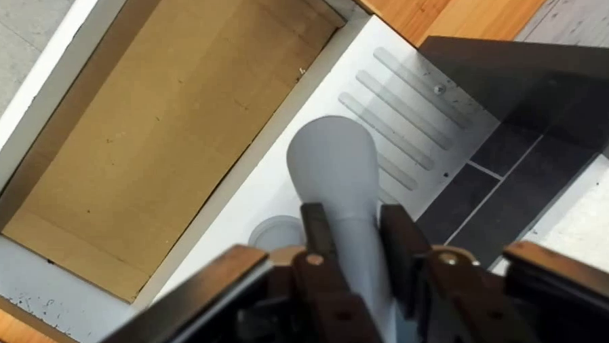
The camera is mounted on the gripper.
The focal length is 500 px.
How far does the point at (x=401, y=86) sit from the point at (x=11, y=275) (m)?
Straight line: 0.334 m.
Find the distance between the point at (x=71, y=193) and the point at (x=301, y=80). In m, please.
Straight line: 0.222 m.
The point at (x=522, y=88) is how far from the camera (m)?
About 0.245 m.
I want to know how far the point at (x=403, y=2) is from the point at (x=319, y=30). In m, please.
About 0.108 m.
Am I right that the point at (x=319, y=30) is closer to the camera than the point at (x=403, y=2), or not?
no
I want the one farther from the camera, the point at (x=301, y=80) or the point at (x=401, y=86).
The point at (x=301, y=80) is more distant.
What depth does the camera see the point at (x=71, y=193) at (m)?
Roughly 0.421 m.
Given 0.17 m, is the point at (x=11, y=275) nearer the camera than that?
no
